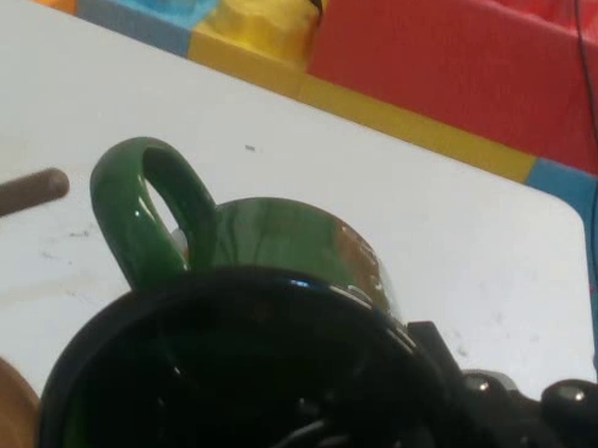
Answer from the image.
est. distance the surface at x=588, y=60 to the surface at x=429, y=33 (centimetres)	17.4
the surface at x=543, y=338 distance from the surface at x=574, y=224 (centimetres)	15.7
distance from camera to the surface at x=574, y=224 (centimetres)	60.7
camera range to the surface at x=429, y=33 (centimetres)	85.6
